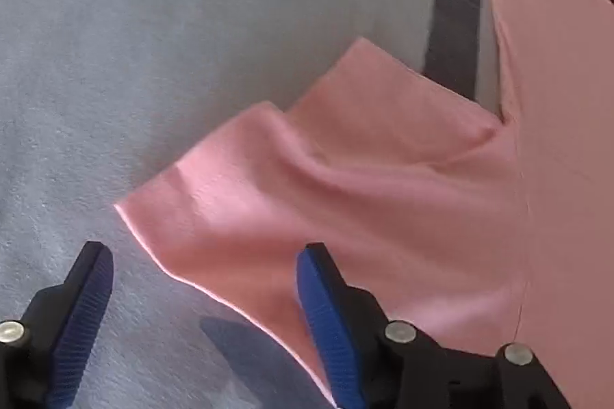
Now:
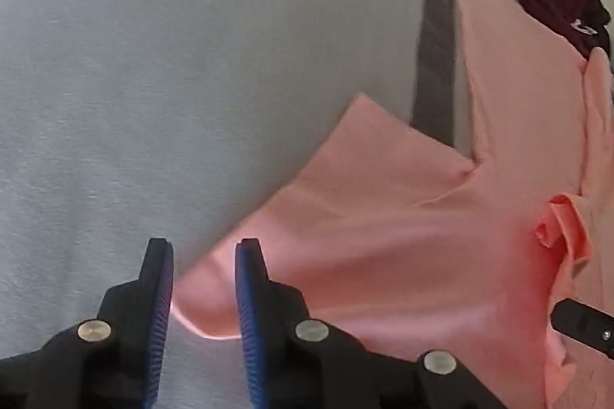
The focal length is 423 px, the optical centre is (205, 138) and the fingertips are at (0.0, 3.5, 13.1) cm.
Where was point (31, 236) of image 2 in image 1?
out of view
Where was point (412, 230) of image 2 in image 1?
[419, 185]
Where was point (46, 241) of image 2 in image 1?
out of view
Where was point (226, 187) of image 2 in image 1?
[179, 135]
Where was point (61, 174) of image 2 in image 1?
[3, 123]
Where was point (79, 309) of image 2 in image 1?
[6, 264]
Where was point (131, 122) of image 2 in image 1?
[82, 69]
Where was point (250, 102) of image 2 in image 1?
[221, 45]
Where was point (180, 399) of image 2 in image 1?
[107, 373]
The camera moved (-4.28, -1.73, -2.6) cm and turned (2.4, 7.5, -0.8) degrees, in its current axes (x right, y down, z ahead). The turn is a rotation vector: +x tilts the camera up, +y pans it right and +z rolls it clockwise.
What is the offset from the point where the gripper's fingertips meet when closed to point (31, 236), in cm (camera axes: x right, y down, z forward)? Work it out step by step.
Same point in image 1: out of view, so can't triangulate
Depth ≈ 16.1 cm
Right of the camera ≈ -7.2 cm
Down from the camera ≈ 4.1 cm
From the fingertips = (right, down, depth) - fingertips = (-7.2, 4.1, 16.1) - (0.0, 3.5, 13.1) = (-7.2, 0.6, 3.0) cm
Between the fingers? no
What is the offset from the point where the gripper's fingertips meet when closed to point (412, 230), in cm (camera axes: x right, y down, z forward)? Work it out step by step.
Same point in image 1: (419, 185)
Lens distortion: too large to triangulate
Depth ≈ 21.2 cm
Right of the camera ≈ 11.5 cm
Down from the camera ≈ 5.1 cm
From the fingertips = (right, down, depth) - fingertips = (11.5, 5.1, 21.2) - (0.0, 3.5, 13.1) = (11.5, 1.6, 8.1) cm
Between the fingers? no
